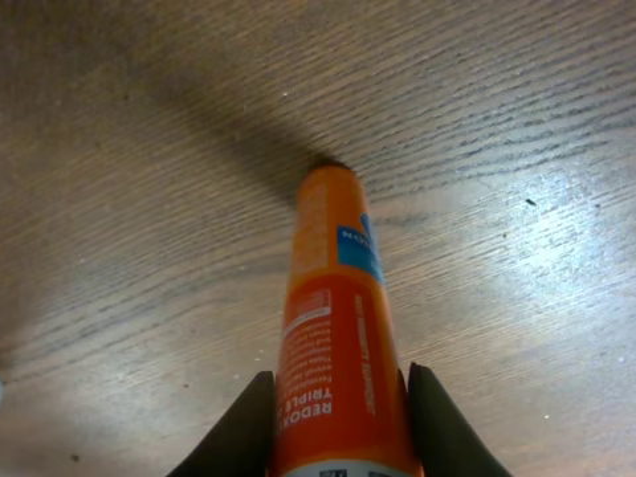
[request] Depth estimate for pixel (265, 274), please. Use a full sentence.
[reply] The distance between the lens and pixel (265, 274) is 19.6 cm.
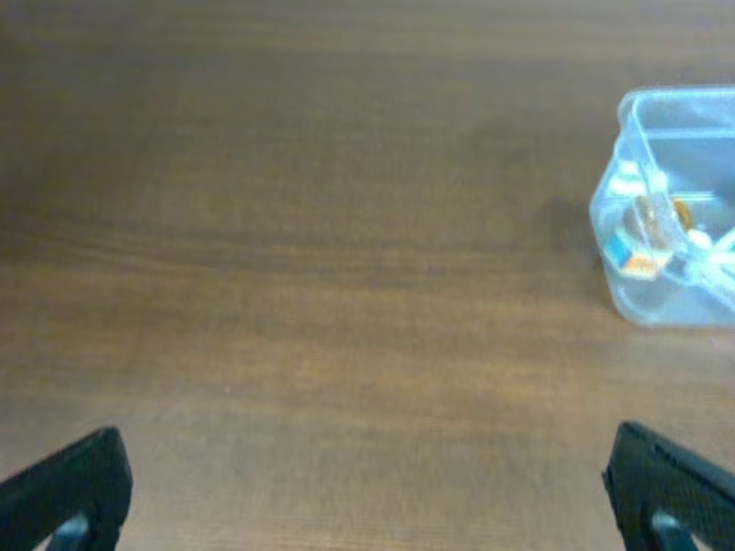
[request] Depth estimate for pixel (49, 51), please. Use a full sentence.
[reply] The distance between the lens and pixel (49, 51) is 51.2 cm.
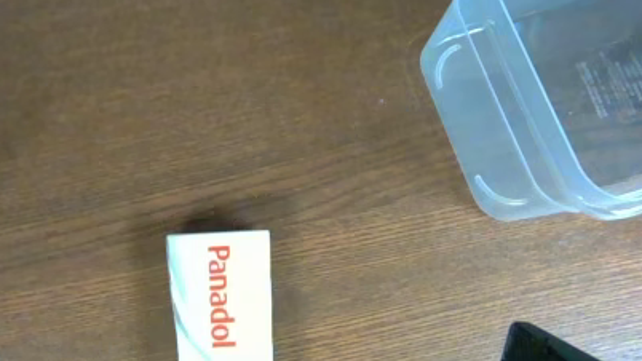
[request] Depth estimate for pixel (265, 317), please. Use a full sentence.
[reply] The distance between the lens and pixel (265, 317) is 24.1 cm.
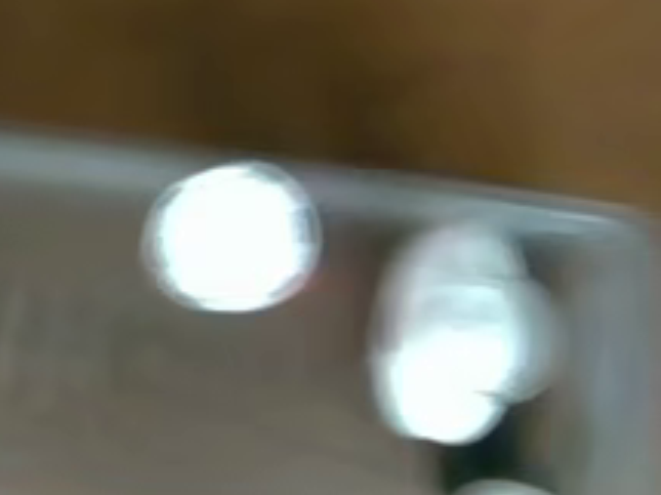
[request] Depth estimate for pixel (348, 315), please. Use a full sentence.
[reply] The distance between the lens and pixel (348, 315) is 35.7 cm.
